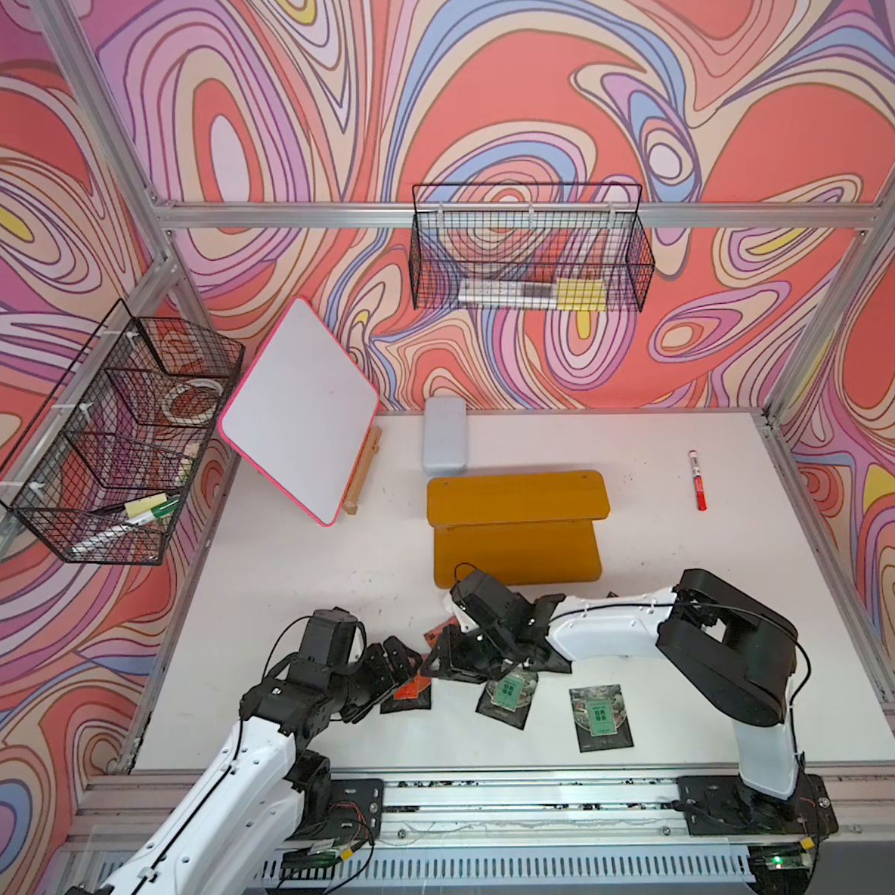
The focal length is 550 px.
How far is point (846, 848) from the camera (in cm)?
73.8
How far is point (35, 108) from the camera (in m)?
0.70
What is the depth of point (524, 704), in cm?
83.6
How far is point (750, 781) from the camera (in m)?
0.64
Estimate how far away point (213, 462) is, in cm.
113.5
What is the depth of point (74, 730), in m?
0.75
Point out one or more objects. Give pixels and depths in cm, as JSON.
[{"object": "yellow wooden two-tier shelf", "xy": [524, 528], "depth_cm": 102.7}, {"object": "white plastic box", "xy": [444, 416], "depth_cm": 119.5}, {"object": "green tea bag small", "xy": [508, 700], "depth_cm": 83.6}, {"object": "green tea bag large", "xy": [600, 720], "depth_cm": 82.1}, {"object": "wooden whiteboard stand", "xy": [372, 447], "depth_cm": 109.3}]
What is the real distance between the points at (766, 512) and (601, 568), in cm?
36.8
